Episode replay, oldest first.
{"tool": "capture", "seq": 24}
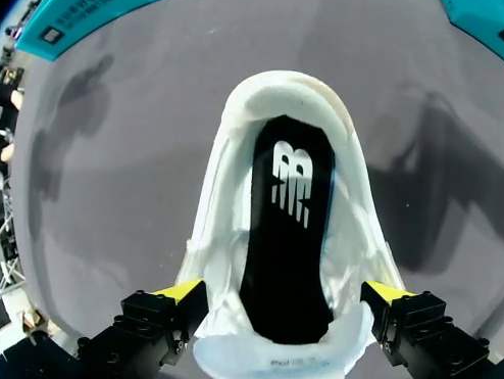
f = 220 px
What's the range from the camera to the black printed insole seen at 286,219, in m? 0.15m
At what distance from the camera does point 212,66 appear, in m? 0.19m
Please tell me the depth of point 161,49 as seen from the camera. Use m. 0.20m
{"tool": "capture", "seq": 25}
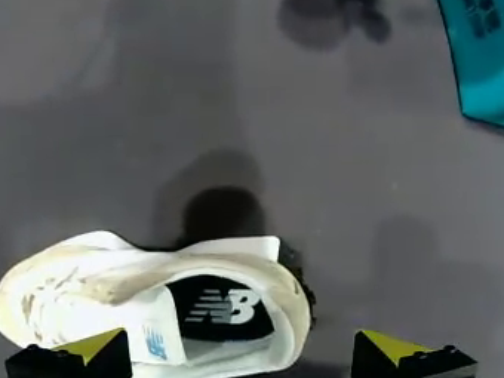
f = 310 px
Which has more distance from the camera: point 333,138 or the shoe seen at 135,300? Point 333,138
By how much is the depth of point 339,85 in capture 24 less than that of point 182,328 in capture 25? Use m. 0.05m
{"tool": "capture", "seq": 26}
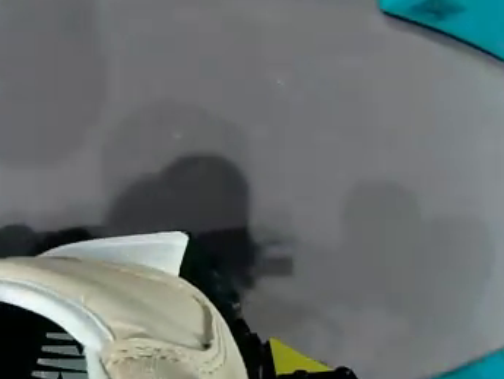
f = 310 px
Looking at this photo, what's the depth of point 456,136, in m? 0.26m
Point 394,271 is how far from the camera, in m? 0.26m
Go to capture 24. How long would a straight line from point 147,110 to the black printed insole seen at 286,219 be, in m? 0.19m
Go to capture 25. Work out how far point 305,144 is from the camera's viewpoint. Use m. 0.28m
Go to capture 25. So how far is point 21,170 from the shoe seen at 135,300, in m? 0.21m
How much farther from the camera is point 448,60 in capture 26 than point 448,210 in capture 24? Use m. 0.09m
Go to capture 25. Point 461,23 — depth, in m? 0.26m
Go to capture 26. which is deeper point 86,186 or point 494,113 Point 494,113
